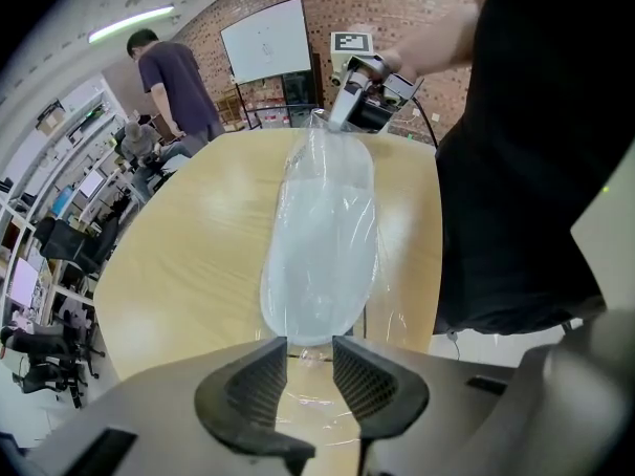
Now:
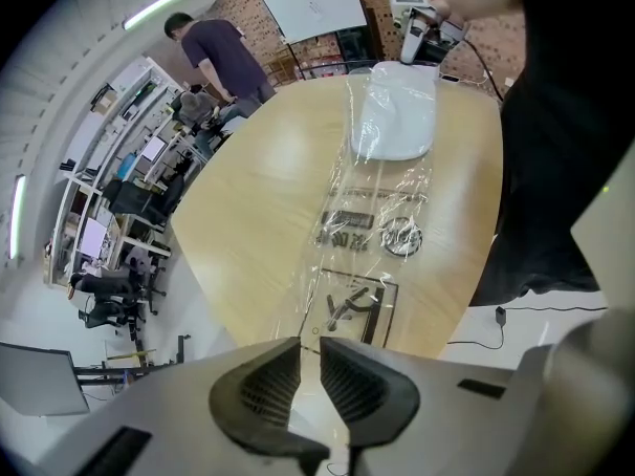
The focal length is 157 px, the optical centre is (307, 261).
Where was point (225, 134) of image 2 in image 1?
[166, 173]
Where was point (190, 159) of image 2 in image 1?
[128, 198]
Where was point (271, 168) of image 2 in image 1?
[180, 267]
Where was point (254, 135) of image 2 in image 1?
[170, 207]
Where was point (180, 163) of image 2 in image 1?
[118, 200]
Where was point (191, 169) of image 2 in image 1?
[128, 209]
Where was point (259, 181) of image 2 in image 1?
[167, 285]
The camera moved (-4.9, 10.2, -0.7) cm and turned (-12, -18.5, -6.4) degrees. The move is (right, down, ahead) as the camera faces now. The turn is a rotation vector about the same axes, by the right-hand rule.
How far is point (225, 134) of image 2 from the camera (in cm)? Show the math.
In image 1: (166, 173)
Lens distortion: too large to triangulate
Estimated depth ≈ 194.2 cm
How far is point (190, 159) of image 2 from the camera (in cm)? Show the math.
In image 1: (128, 198)
Lens distortion: too large to triangulate
Estimated depth ≈ 210.0 cm
